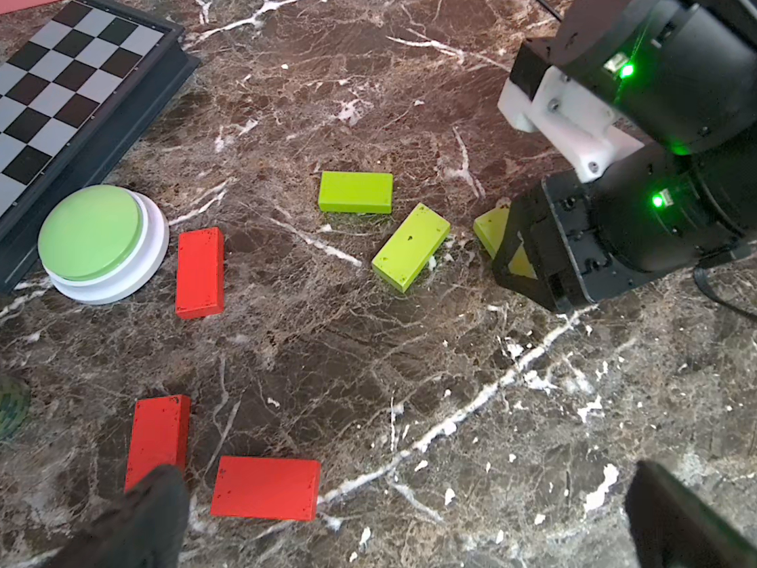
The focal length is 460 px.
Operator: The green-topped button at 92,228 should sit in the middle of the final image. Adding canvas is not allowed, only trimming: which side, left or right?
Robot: right
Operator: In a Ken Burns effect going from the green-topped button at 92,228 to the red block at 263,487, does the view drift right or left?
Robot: right
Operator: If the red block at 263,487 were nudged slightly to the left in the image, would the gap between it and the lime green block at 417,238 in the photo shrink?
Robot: no
